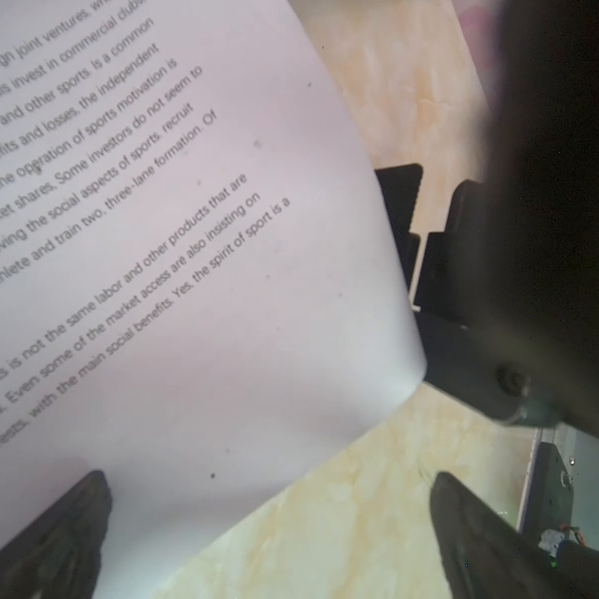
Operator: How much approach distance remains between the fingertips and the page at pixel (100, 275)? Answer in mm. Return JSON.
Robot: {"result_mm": 28}
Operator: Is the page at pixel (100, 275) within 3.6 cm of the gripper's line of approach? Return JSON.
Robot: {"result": false}
